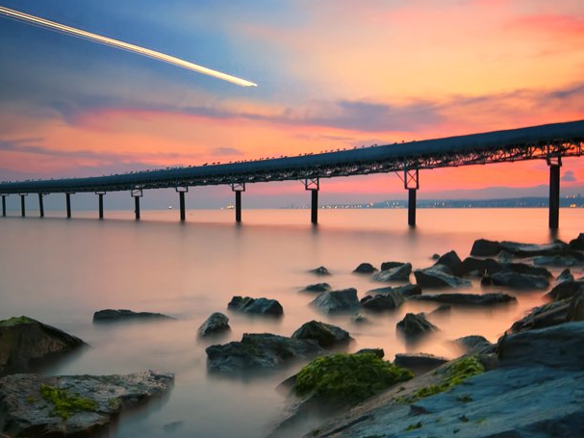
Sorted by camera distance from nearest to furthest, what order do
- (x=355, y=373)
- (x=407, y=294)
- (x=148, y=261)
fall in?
(x=355, y=373) → (x=407, y=294) → (x=148, y=261)

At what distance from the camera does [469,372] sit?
5441 millimetres

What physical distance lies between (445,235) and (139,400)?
1856 inches

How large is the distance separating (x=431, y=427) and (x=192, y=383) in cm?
581

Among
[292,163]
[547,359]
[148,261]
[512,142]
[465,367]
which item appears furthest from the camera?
[292,163]

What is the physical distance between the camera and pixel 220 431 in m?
7.05

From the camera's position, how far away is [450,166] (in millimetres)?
54492

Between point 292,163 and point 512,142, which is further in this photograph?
point 292,163

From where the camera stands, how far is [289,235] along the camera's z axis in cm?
5380

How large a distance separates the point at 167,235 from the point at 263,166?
2198cm

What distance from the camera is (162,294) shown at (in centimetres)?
2067

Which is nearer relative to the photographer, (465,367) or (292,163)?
(465,367)

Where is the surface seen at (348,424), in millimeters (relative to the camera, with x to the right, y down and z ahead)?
(572, 2108, 5292)

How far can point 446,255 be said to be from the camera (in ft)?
67.4

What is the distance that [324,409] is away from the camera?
7.14 meters

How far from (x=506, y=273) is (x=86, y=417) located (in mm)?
14956

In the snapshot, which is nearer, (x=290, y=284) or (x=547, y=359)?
(x=547, y=359)

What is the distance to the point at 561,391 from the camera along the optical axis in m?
3.72

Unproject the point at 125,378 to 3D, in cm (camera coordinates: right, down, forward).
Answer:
(-275, 263, 815)

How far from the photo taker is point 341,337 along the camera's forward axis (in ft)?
35.5

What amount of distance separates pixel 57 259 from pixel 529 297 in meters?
28.8

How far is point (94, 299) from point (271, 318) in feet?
28.6

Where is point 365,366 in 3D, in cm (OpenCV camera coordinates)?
(106, 217, 757)
